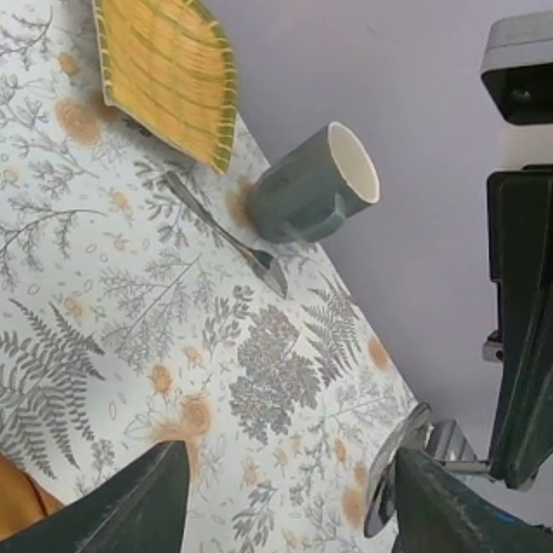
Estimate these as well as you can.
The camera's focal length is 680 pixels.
The mug at (326, 181), length end to end? 13.0 cm
what is distance of the mug at (326, 181) to the camera 60.4 cm
